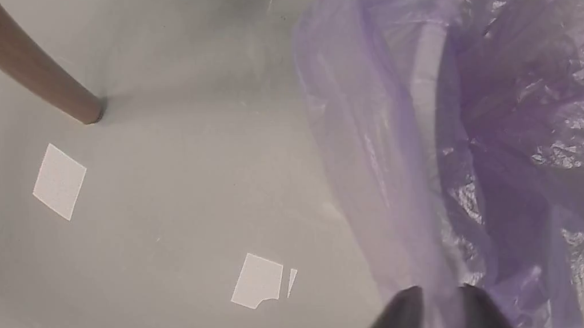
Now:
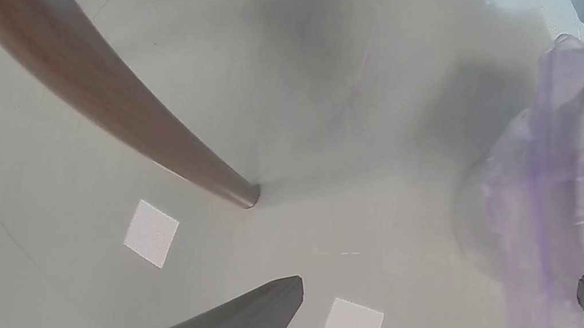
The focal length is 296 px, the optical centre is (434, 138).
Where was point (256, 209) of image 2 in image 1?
[98, 126]
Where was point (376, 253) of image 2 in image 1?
[231, 189]
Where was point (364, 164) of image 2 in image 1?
[228, 82]
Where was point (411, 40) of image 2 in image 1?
out of view
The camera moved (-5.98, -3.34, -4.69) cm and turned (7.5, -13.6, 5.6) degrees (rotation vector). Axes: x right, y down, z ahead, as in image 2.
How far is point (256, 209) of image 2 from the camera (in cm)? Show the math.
In image 1: (98, 126)
Lens distortion: too large to triangulate
Estimated depth ≈ 29.6 cm
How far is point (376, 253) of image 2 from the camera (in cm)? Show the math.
In image 1: (231, 189)
Lens distortion: too large to triangulate
Estimated depth ≈ 32.8 cm
